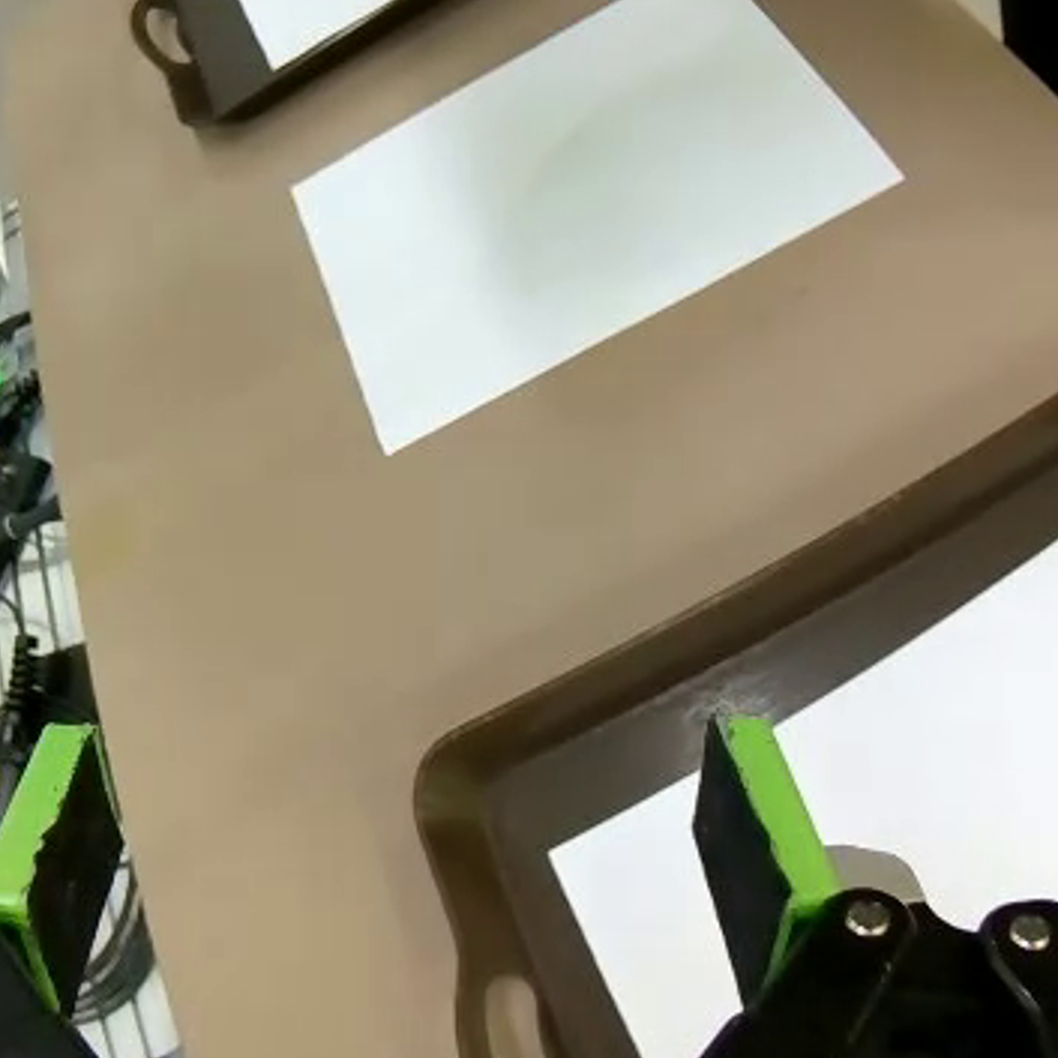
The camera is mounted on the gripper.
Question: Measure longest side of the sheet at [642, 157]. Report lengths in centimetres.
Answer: Maybe 29.7cm.

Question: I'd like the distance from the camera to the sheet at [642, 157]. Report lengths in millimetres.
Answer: Its depth is about 560mm.

